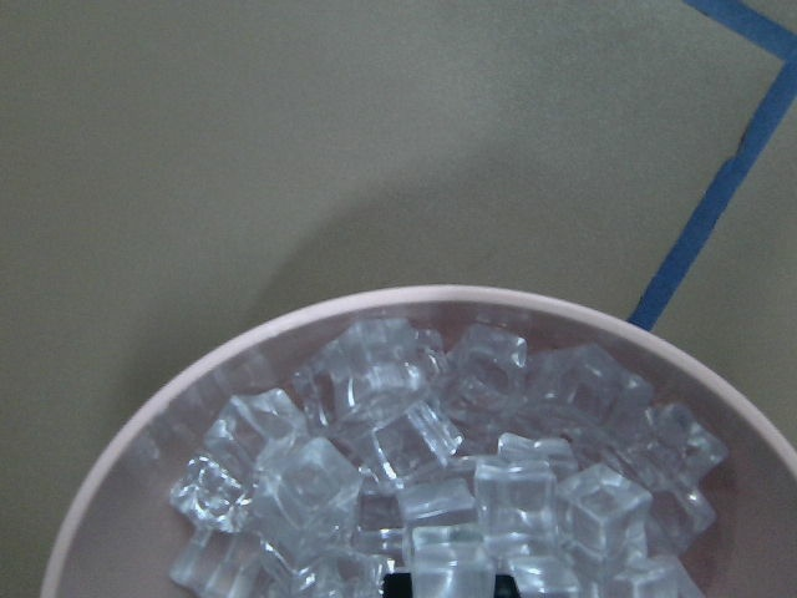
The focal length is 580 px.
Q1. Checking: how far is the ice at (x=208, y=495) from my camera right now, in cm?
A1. 17.8 centimetres

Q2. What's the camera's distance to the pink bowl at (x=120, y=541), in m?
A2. 0.161 metres

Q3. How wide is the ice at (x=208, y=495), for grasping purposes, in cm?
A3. 2.4 centimetres

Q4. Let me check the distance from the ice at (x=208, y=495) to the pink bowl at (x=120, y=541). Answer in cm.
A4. 2.7 centimetres

